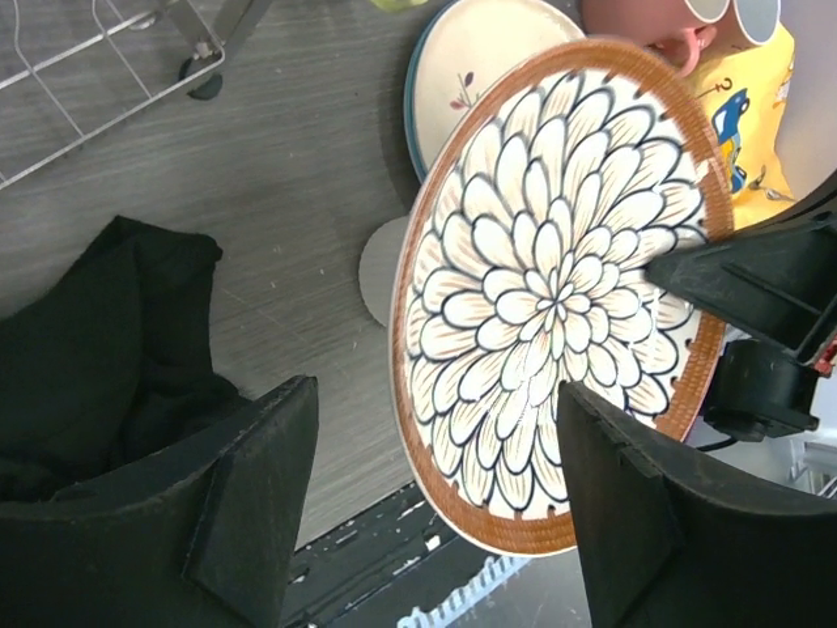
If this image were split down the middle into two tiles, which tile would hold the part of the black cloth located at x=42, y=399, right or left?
left
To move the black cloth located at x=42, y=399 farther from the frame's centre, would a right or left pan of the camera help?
right
